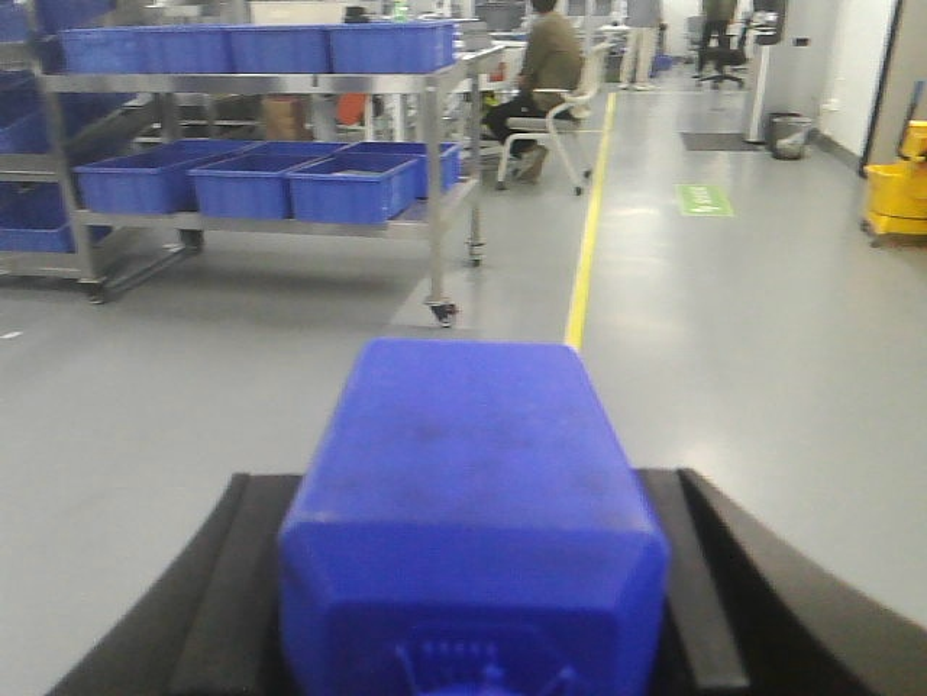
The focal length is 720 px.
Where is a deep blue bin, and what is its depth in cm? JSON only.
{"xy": [262, 50], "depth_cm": 226.4}
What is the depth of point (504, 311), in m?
2.672
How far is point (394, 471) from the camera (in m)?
0.086
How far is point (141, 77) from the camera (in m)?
2.342
